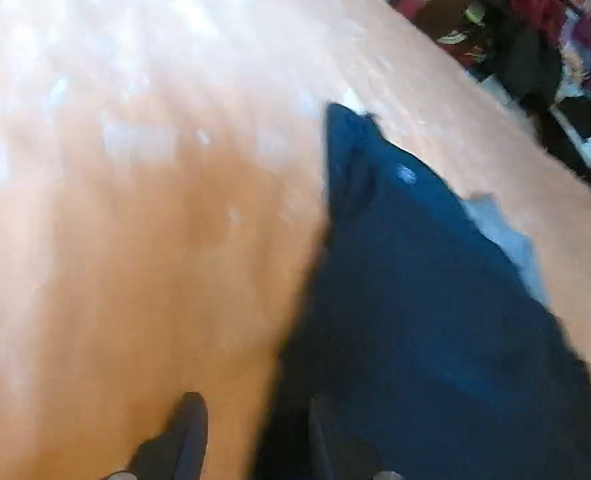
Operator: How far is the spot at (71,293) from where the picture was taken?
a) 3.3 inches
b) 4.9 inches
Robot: b
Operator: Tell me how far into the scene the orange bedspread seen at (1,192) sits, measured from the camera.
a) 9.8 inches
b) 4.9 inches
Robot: b
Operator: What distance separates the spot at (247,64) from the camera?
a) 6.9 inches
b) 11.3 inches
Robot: b
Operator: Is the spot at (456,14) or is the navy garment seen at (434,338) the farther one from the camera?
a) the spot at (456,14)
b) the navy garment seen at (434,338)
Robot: a
